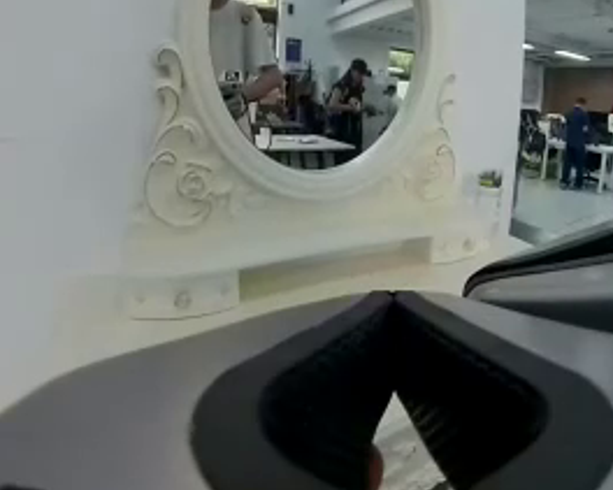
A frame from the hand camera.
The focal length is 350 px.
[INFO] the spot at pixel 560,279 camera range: 80 mm
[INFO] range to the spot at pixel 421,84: 656 mm
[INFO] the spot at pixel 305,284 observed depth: 672 mm
